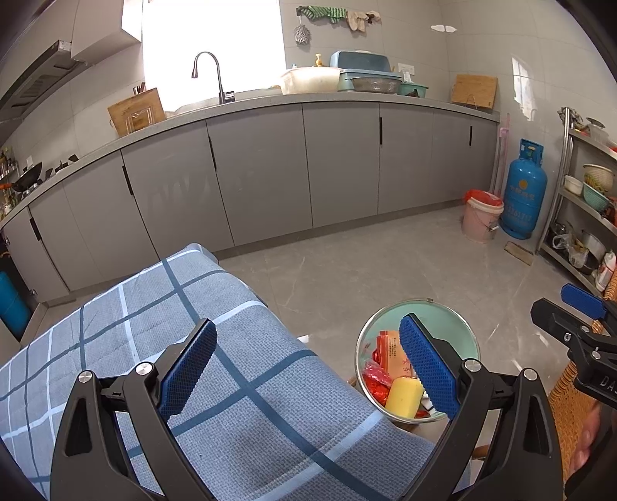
Input: What is the depth value of point (157, 224) (centimetres)? Digits only.
Output: 100
Input: Depth order question: does point (230, 323) come after point (468, 385) going away from the camera? Answer yes or no.
Output: Yes
Input: Say which is more distant from the camera: point (359, 330) or point (240, 216).
Output: point (240, 216)
Input: For this image, is the camera closer to point (211, 439) or not, when compared with point (440, 149)? Answer yes or no.
Output: Yes
